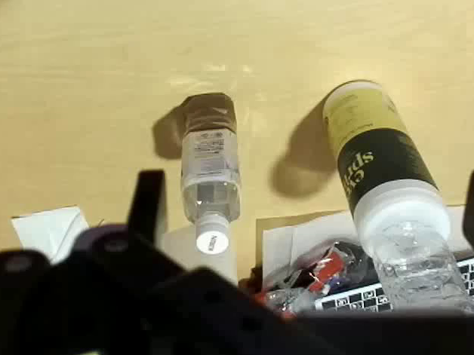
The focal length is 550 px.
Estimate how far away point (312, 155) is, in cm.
71.4
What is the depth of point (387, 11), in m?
0.60
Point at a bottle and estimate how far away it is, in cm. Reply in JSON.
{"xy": [210, 158], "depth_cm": 55.3}
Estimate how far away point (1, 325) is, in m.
0.09
